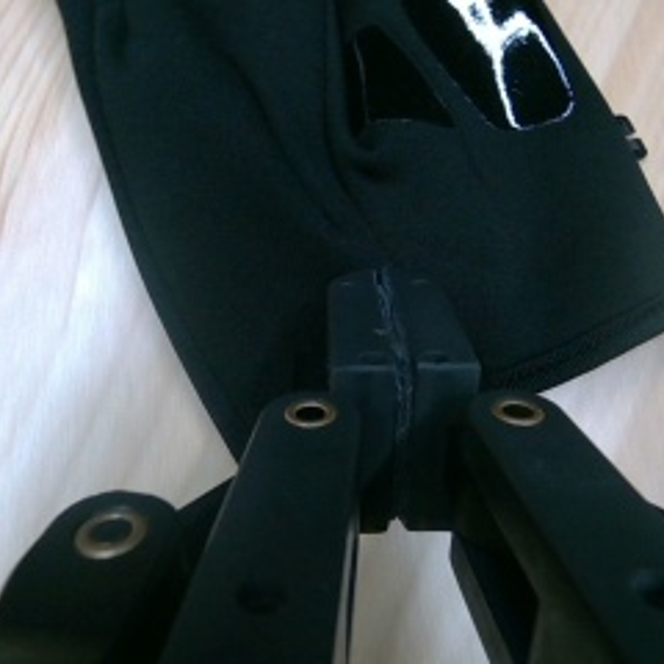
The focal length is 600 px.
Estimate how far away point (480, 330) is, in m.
0.105
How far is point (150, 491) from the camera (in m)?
0.105
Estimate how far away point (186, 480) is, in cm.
10.6
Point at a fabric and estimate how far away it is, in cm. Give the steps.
Location: (338, 136)
Endpoints: (127, 231), (625, 127)
Size in the image = sqrt((625 - 127)^2 + (231 - 127)^2) = 509 px
Actual size ≈ 9.9 cm
Distance from the camera = focal length * actual size / size in the image = 600 * 9.9 / 509 = 11.7 cm
